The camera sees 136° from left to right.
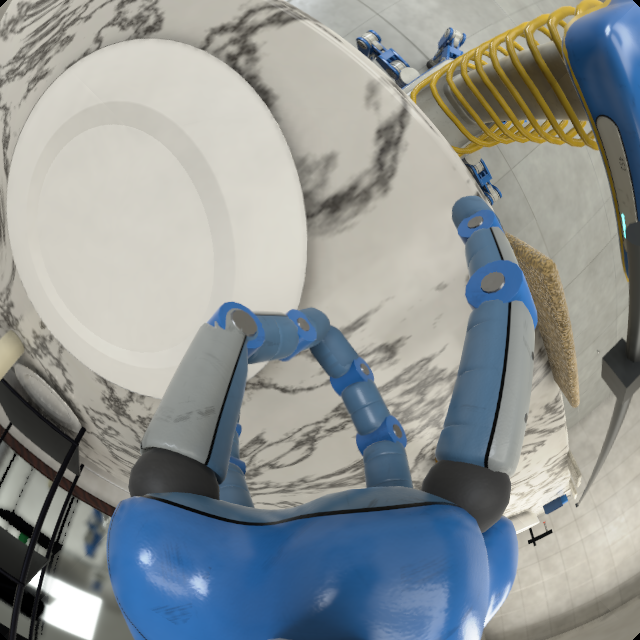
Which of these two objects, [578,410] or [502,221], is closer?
[502,221]

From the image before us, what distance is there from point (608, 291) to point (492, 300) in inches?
95.93

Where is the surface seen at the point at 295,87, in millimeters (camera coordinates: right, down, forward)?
(-19, -176, 150)

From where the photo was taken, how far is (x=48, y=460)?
605 millimetres

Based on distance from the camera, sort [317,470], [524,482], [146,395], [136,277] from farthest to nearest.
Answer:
[524,482], [317,470], [146,395], [136,277]

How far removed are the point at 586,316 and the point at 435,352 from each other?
7.006 ft

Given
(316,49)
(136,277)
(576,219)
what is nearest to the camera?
(316,49)

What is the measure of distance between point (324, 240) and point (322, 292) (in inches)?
2.00

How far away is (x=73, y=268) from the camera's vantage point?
0.740 ft

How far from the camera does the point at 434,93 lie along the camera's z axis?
19.04 inches

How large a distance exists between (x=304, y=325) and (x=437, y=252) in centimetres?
17.5

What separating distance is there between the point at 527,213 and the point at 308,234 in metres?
1.38

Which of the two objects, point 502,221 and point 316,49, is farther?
point 502,221

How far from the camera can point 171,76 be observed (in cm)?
12.7

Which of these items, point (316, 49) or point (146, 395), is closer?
point (316, 49)

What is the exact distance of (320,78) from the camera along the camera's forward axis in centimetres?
14.6

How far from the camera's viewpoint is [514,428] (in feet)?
0.12

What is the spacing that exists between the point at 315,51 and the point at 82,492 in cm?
145.2

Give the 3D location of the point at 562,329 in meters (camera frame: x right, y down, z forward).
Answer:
(0.240, 0.009, 0.191)

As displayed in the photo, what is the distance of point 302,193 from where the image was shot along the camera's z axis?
0.622 ft

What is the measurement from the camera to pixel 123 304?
0.25m

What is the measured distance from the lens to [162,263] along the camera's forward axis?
0.749 feet

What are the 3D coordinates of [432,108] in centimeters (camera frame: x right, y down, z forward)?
(34.1, -64.2, 59.1)
